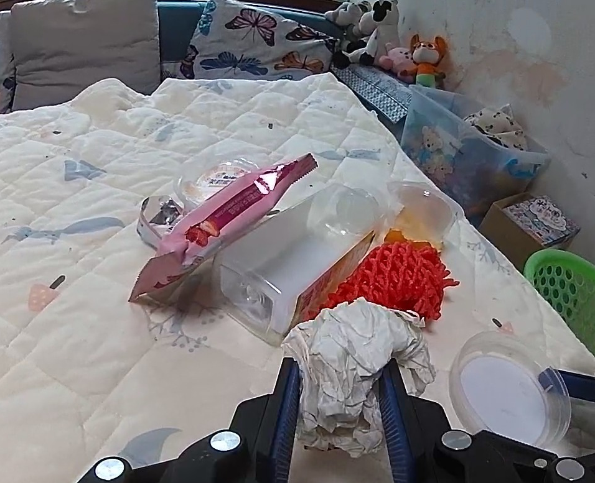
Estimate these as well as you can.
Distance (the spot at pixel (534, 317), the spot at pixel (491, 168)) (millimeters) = 759
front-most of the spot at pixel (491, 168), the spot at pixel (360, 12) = spot at pixel (491, 168)
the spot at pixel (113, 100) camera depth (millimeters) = 432
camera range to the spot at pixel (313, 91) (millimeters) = 578
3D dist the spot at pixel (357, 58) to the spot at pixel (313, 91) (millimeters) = 1090
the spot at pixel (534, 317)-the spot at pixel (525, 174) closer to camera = spot at pixel (534, 317)
